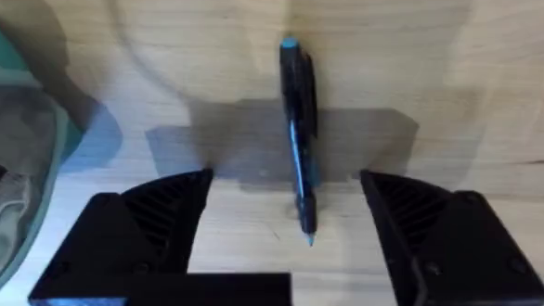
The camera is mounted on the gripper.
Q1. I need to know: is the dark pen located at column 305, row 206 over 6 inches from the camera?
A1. yes

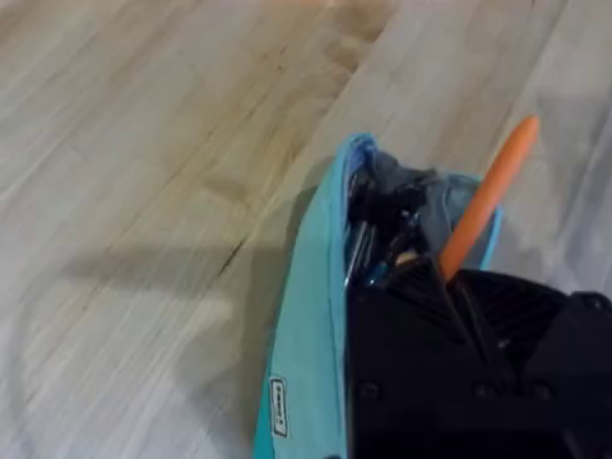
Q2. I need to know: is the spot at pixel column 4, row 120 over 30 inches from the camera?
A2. no

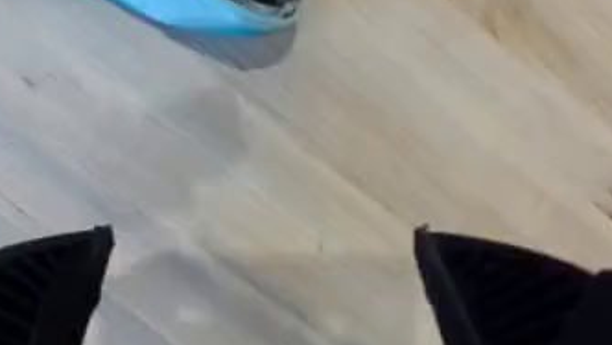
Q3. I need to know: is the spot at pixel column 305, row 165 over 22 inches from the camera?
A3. no

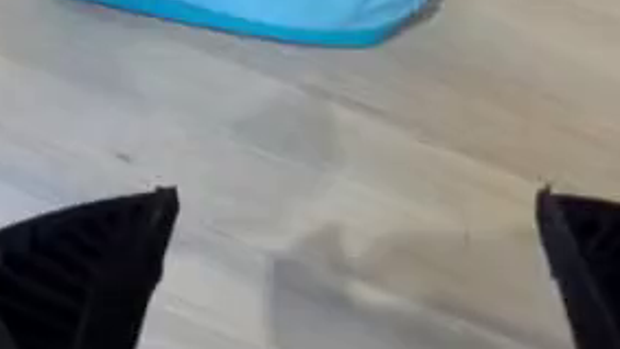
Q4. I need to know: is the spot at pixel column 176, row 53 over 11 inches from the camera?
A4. yes

